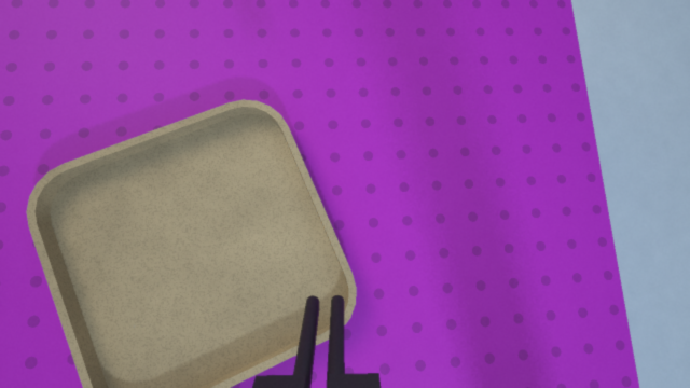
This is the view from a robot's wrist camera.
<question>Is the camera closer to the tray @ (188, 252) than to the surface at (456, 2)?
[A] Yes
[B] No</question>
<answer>[A] Yes</answer>
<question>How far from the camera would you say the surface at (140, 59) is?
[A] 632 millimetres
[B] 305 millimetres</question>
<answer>[B] 305 millimetres</answer>
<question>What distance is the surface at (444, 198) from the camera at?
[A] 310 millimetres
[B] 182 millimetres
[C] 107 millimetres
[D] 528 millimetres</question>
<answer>[A] 310 millimetres</answer>
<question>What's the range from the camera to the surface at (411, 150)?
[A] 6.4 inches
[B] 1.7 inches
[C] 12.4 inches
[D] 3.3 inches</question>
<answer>[C] 12.4 inches</answer>
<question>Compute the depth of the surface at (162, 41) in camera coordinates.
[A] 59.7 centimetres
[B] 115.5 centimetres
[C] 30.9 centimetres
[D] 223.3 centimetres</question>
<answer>[C] 30.9 centimetres</answer>
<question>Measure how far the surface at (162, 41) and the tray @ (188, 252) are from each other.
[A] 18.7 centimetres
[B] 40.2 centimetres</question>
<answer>[A] 18.7 centimetres</answer>
